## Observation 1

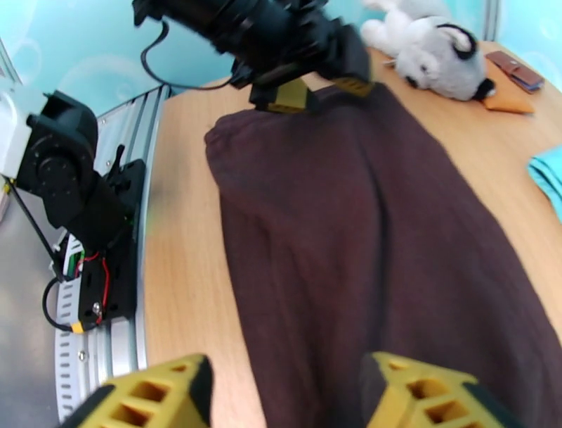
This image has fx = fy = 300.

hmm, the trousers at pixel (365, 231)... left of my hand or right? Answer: Right, as far as I can tell.
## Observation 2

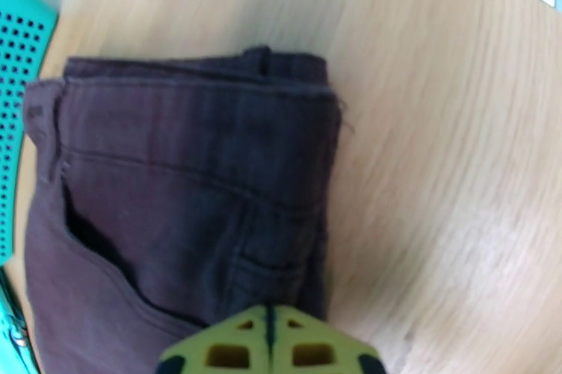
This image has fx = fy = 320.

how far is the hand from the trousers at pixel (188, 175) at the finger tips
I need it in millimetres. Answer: It's 58 mm.
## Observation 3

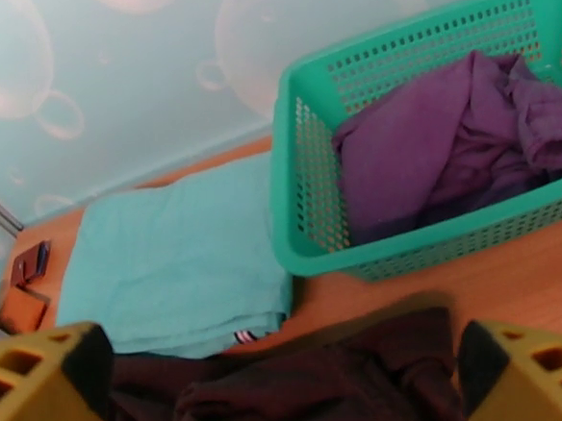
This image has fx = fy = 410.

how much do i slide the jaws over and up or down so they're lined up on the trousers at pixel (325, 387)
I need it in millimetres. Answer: It needs 24 mm right and 175 mm down.
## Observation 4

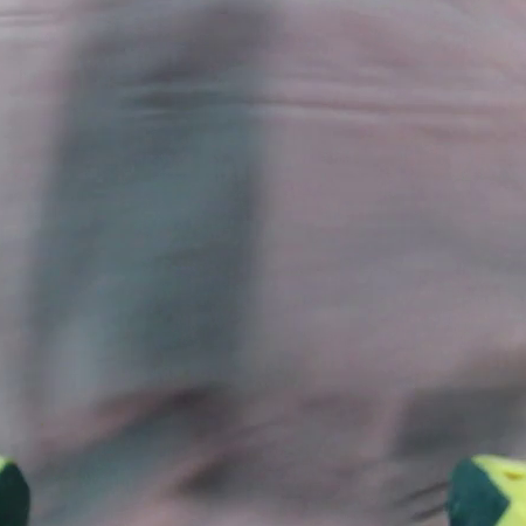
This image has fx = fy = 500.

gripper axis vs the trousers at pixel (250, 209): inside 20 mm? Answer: No
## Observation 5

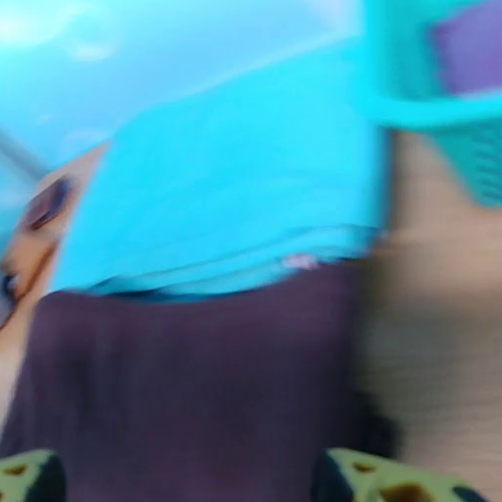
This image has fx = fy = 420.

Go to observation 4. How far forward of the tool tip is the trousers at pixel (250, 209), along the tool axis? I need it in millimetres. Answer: About 65 mm, forward only.
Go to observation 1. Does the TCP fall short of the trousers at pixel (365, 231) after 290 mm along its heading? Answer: No
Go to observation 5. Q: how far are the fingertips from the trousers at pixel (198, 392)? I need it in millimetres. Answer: Roughly 138 mm.
